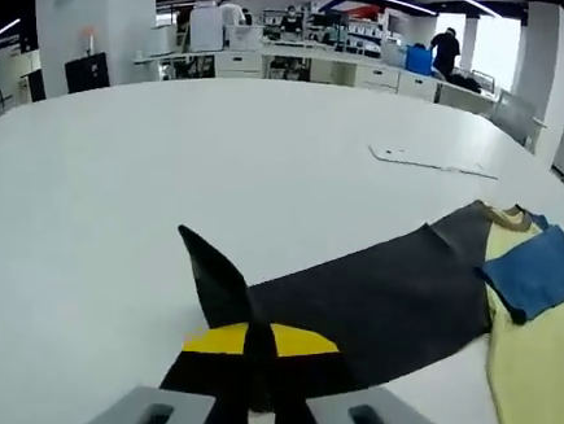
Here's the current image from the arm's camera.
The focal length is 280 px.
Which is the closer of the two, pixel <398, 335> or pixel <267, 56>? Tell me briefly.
Pixel <398, 335> is nearer.
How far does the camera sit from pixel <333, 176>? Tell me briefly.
Depth: 0.373 m.
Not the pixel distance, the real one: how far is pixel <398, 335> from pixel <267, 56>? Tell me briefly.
Somewhere around 2.332 m.
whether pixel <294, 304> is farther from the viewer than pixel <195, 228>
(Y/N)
N
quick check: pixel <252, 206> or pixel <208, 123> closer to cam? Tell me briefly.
Pixel <252, 206> sits closer.
